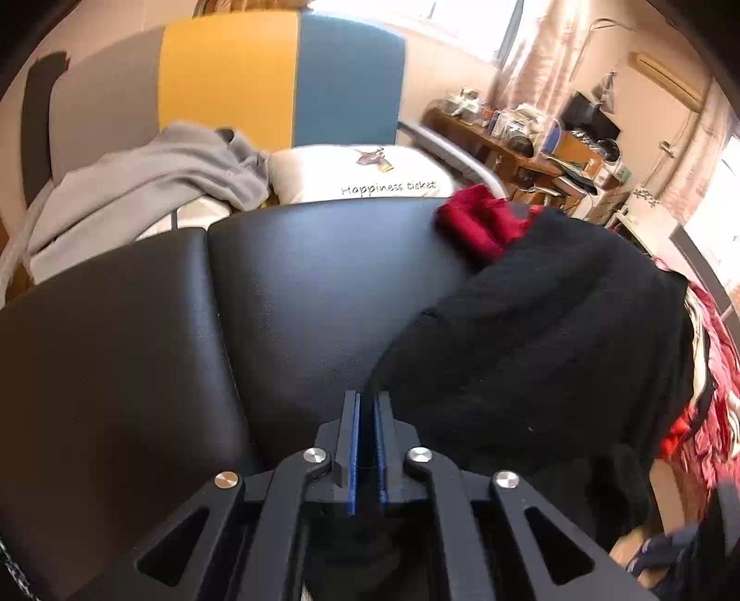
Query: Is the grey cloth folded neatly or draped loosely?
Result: The grey cloth is draped loosely.
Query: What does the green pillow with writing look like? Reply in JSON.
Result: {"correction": "The pillow with writing is white, not green", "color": "white"}
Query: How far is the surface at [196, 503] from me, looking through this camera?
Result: The camera is 5.2 cm from the surface at [196, 503].
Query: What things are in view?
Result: There is black padded seating, clothing, a printed pillow, a grey cloth, a cluttered desk, curtains and a gripper.
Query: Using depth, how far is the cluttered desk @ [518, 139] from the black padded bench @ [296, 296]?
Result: It comes to 119.9 cm.
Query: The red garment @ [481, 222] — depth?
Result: Close to 37.6 cm.
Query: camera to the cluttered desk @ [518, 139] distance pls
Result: The cluttered desk @ [518, 139] sits about 88.6 cm away.
